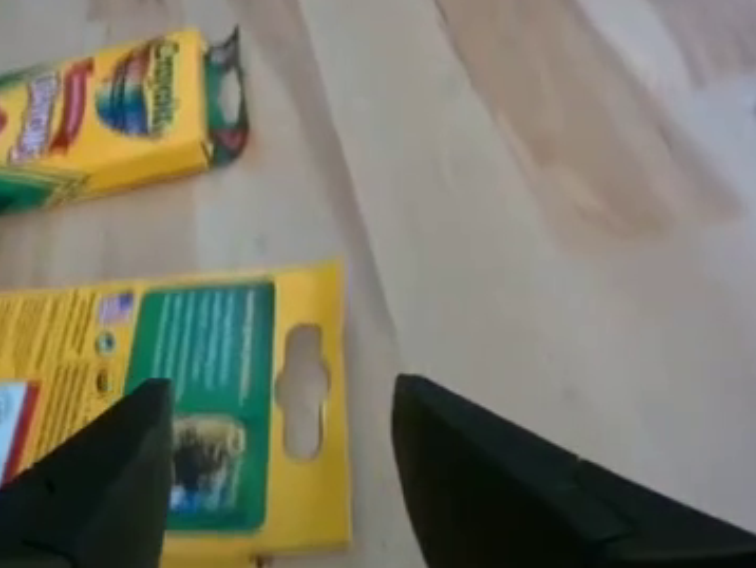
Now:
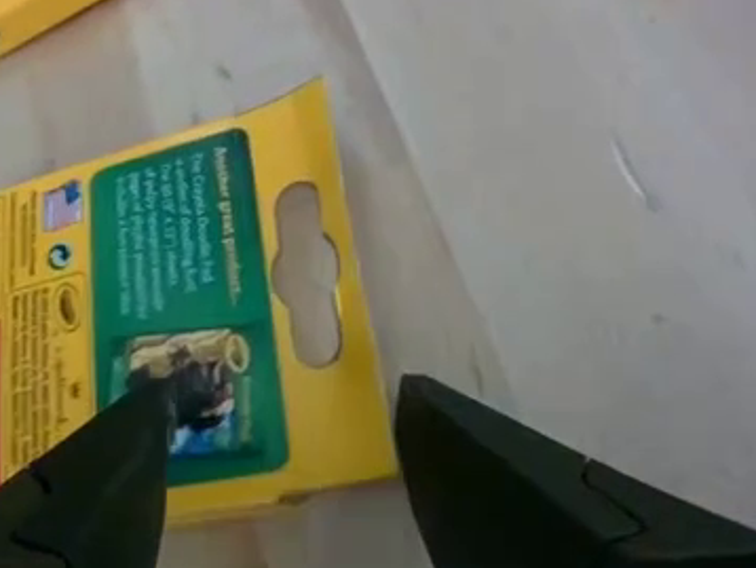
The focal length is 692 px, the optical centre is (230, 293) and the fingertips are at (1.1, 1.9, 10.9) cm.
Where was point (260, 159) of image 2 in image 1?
[282, 302]
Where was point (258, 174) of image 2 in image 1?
[278, 312]
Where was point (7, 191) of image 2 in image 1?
[71, 288]
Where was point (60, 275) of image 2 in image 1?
[102, 357]
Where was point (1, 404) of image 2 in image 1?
[26, 446]
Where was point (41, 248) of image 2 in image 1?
[90, 334]
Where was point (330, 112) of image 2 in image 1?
[341, 280]
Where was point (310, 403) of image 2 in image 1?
[288, 486]
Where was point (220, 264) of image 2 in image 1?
[236, 371]
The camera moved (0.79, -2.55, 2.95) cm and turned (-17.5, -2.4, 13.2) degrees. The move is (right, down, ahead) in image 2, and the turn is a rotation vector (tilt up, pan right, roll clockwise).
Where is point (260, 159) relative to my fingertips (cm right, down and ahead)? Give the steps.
Same point in image 1: (282, 302)
Lens distortion: small
With the camera's turn undone = (282, 302) rotated by (17.5, 2.4, -13.2) degrees = (290, 70)
Shift in y = 70 - 159 = -89 px
Pixels from centre = 70 - 293 = -223 px
Depth = (focal length * move down - pixels from centre * move ahead) / shift = (692 * (-2.55) - (-223) * 2.95) / (-89) = (-1764.6 - (-657.85)) / (-89) = -1106.75 / (-89) = 12.4 cm
Right of the camera = (x - centre x) * depth / focal length = (260 - 230) * 12.4 / 692 = 0.5 cm
Down from the camera = (y - centre y) * depth / focal length = (159 - 293) * 12.4 / 692 = -2.4 cm
Offset = (right, down, depth) - fingertips = (0.5, -2.4, 12.4) - (1.1, 1.9, 10.9) = (-0.6, -4.3, 1.5) cm
Between the fingers? no
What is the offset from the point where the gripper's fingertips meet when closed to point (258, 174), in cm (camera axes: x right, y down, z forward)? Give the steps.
Same point in image 1: (278, 312)
Lens distortion: small
With the camera's turn undone = (278, 312) rotated by (17.5, 2.4, -13.2) degrees = (288, 81)
Shift in y = 81 - 174 = -93 px
Pixels from centre = 81 - 293 = -212 px
Depth = (focal length * move down - pixels from centre * move ahead) / shift = (692 * (-2.55) - (-212) * 2.95) / (-93) = (-1764.6 - (-625.4)) / (-93) = -1139.2 / (-93) = 12.2 cm
Right of the camera = (x - centre x) * depth / focal length = (258 - 230) * 12.2 / 692 = 0.5 cm
Down from the camera = (y - centre y) * depth / focal length = (174 - 293) * 12.2 / 692 = -2.1 cm
Offset = (right, down, depth) - fingertips = (0.5, -2.1, 12.2) - (1.1, 1.9, 10.9) = (-0.6, -4.0, 1.3) cm
Between the fingers? no
